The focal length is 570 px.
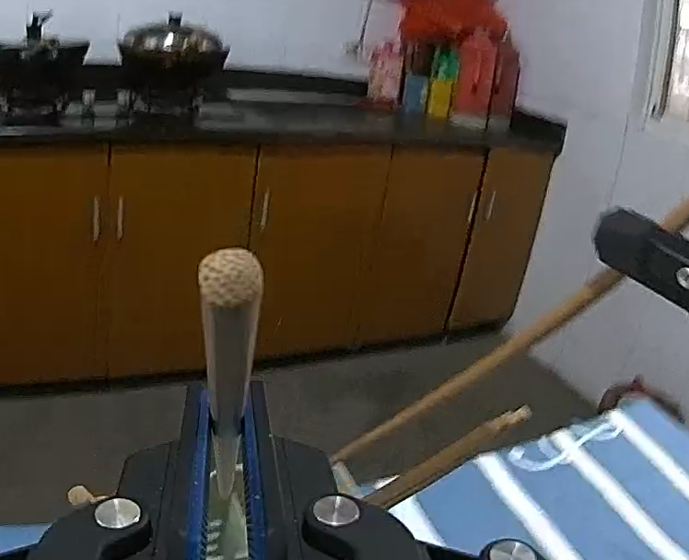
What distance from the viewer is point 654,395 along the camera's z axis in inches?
67.81

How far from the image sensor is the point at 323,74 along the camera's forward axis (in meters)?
2.04

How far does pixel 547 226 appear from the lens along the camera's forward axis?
210.1 centimetres

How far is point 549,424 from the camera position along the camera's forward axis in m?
1.80

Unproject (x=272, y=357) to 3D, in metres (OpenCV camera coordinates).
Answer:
(-0.224, 0.245, 1.775)

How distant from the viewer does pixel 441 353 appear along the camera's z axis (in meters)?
2.10

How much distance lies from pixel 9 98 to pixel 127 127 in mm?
389

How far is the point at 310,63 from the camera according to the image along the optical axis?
2.00 metres

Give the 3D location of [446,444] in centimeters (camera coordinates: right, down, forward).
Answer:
(31.3, 48.0, 162.3)

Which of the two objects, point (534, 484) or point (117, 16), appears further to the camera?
point (117, 16)

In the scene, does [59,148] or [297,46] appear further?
[297,46]

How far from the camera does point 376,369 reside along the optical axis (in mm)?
1921

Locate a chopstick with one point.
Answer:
(228, 323)

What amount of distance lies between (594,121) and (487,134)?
412mm

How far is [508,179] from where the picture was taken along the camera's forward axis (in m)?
1.94

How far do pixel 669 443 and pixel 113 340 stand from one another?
134.1 cm

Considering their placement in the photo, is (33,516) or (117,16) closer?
(33,516)

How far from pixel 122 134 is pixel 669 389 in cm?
182.7
